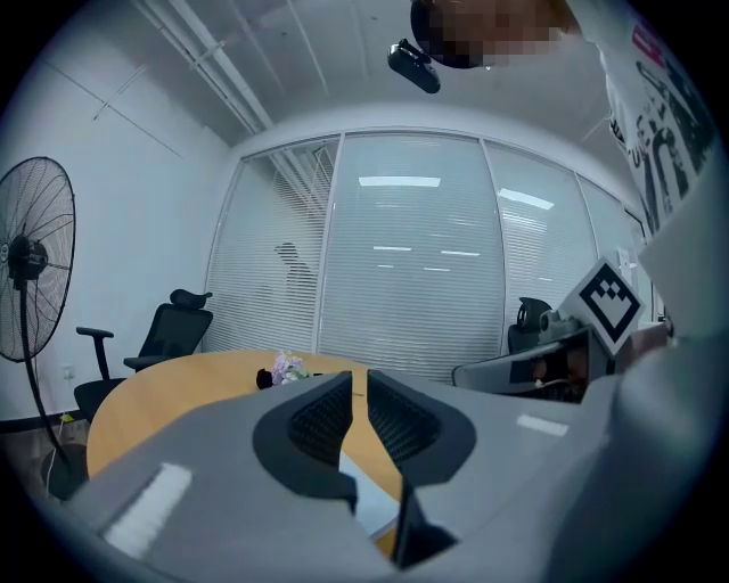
Operator: Quick one: the surface at (478,232) nearer the lens than the surface at (294,137)? Write 1 for yes and 0 for no.
Robot: 1
Operator: Quick one: the surface at (361,417) nearer the lens than the surface at (508,218)? Write 1 for yes and 0 for no.
Robot: 1
Operator: Quick one: the surface at (232,284) nearer the lens than the surface at (368,326)? Write 1 for yes and 0 for no.
Robot: 0
Operator: Distance of the surface at (508,218) relative to the surface at (478,232)?
Robot: 27.5 centimeters
Operator: How much is the distance from the surface at (368,326) to the surface at (232,284)?
Robot: 107.7 centimeters
Operator: How far is the surface at (351,230) from where the picture was taken?
Robot: 102.5 centimeters
Operator: how far is it the surface at (351,230) to the surface at (294,137)
Robot: 116.5 centimeters
